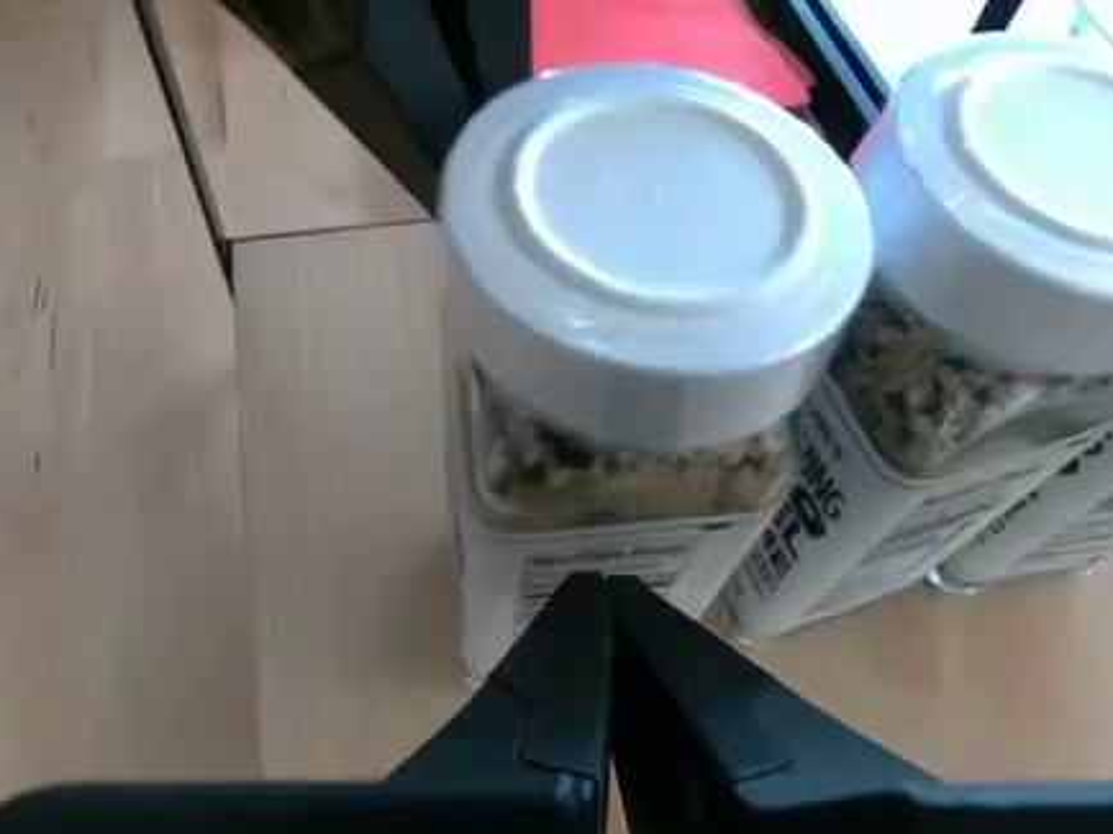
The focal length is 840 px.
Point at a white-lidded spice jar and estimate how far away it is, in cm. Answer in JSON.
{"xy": [1073, 201], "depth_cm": 8.8}
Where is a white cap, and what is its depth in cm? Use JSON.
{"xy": [652, 209], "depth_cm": 8.3}
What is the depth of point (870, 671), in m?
0.164
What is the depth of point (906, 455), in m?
0.106
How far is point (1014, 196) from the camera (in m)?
0.087
